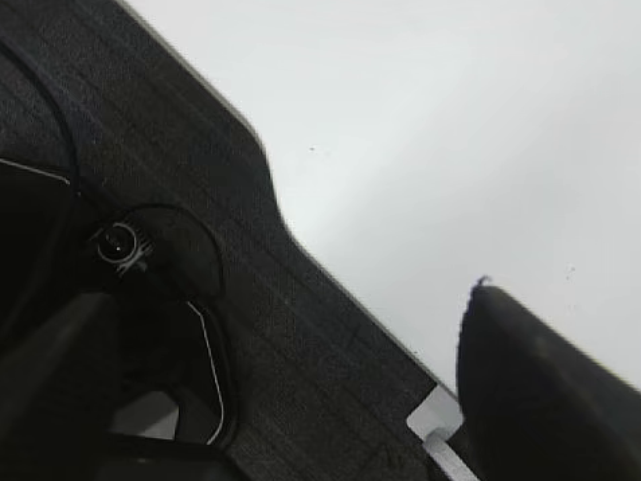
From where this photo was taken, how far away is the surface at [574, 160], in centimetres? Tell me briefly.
The surface at [574, 160] appears at a camera distance of 31cm.
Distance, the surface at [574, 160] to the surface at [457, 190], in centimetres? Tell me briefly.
The real-world distance between the surface at [574, 160] and the surface at [457, 190] is approximately 6cm.
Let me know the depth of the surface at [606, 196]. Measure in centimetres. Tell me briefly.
From where the picture was taken, the surface at [606, 196] is about 31cm away.
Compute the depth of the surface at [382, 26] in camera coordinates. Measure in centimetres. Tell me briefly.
The depth of the surface at [382, 26] is 32cm.
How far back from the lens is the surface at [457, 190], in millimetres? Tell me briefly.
The surface at [457, 190] sits 307mm from the camera.
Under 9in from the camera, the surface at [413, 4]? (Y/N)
N
